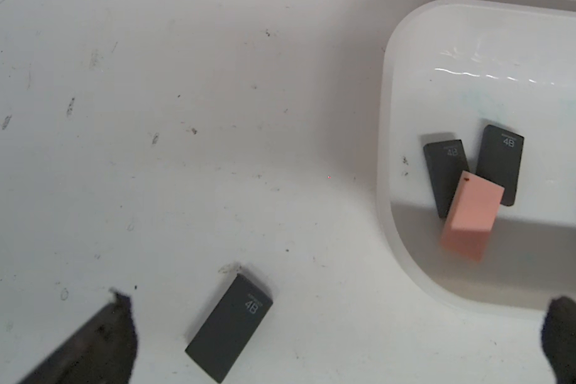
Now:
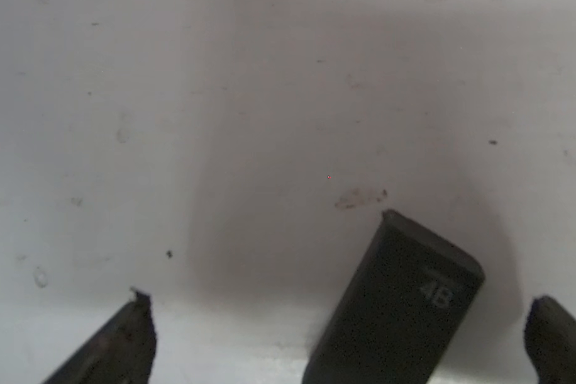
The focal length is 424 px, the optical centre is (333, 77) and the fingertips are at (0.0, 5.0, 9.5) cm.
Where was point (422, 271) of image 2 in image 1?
[247, 295]
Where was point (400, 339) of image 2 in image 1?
[233, 329]
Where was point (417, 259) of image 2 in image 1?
[246, 290]
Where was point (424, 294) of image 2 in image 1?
[246, 307]
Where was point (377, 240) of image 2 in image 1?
[232, 284]
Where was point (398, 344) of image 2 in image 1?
[232, 332]
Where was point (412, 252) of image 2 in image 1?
[244, 286]
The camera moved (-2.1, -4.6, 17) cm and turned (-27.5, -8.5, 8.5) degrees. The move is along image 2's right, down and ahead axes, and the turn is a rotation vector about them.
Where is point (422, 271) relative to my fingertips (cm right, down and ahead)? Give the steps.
Match in image 1: (247, 295)
Lens distortion: small
With the camera's turn undone = (247, 295) rotated by (27.5, 8.5, -8.5) degrees = (333, 78)
Shift in y = 78 - 271 = -193 px
Pixels from centre = 78 - 77 = 1 px
Depth = (focal length * move down - pixels from centre * move ahead) / shift = (424 * (-4.6) - 1 * 17) / (-193) = (-1950.4 - 17) / (-193) = -1967.4 / (-193) = 10.2 cm
Right of the camera ~ 2.2 cm
Down from the camera ~ 4.4 cm
Offset = (right, down, depth) - fingertips = (2.2, 4.4, 10.2) - (0.0, 5.0, 9.5) = (2.2, -0.6, 0.7) cm
Between the fingers? maybe
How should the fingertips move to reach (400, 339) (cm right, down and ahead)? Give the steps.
Match in image 1: (233, 329)
Lens distortion: small
With the camera's turn undone = (233, 329) rotated by (27.5, 8.5, -8.5) degrees = (326, 105)
Shift in y = 105 - 339 = -234 px
Pixels from centre = 105 - 77 = 28 px
Depth = (focal length * move down - pixels from centre * move ahead) / shift = (424 * (-4.6) - 28 * 17) / (-234) = (-1950.4 - 476) / (-234) = -2426.4 / (-234) = 10.4 cm
Right of the camera ~ 1.7 cm
Down from the camera ~ 6.0 cm
Offset = (right, down, depth) - fingertips = (1.7, 6.0, 10.4) - (0.0, 5.0, 9.5) = (1.7, 1.0, 0.9) cm
Between the fingers? maybe
